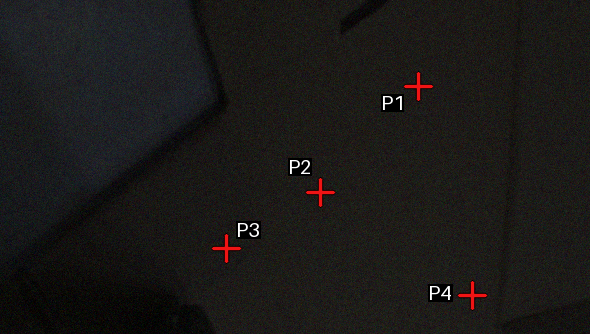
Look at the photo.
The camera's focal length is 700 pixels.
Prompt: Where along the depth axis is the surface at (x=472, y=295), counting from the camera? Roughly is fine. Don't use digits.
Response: two hundred sixty millimetres

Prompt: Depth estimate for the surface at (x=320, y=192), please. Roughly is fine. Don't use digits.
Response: one hundred sixty-nine millimetres

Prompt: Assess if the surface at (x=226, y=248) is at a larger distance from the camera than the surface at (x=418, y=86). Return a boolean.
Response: false

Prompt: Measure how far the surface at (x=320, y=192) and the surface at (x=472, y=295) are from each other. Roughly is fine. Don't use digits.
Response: one hundred fourteen millimetres

